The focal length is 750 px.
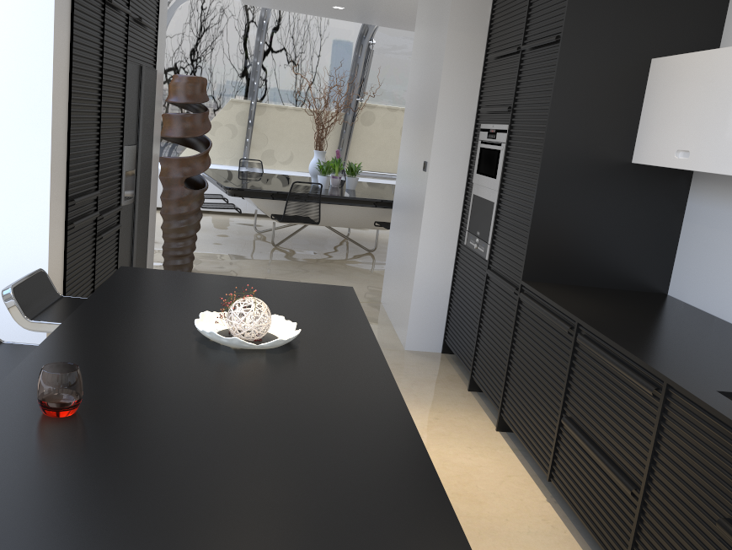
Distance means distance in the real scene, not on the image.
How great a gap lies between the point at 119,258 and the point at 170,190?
189 centimetres

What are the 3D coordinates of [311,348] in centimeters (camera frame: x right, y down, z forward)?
(-17, 23, 233)

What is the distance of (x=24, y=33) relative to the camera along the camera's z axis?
3.37 m

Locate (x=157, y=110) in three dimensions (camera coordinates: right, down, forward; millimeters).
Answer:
(-1703, -1341, 6069)

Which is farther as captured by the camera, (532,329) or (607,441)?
(532,329)

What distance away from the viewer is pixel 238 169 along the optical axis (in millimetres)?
10755

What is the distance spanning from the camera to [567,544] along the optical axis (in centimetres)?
303

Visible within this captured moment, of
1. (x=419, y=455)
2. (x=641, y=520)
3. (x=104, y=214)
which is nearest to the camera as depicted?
(x=419, y=455)

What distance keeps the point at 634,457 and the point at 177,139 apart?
220 inches

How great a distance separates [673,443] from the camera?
95.8 inches

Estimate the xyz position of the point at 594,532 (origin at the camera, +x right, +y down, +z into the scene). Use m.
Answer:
(0.89, 1.00, 2.91)

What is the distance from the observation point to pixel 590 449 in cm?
296

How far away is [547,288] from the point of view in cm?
381

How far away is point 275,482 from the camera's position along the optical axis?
4.74 feet

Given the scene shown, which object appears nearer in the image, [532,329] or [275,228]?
[532,329]

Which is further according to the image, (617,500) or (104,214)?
(104,214)

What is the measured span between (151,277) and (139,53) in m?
2.73

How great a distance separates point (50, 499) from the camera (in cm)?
128

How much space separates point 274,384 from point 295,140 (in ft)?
33.7

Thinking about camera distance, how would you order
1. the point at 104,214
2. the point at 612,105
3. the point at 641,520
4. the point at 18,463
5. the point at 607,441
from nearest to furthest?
1. the point at 18,463
2. the point at 641,520
3. the point at 607,441
4. the point at 612,105
5. the point at 104,214

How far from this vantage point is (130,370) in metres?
1.95

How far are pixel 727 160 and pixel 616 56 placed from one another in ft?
3.12

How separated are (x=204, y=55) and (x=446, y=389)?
25.9 ft
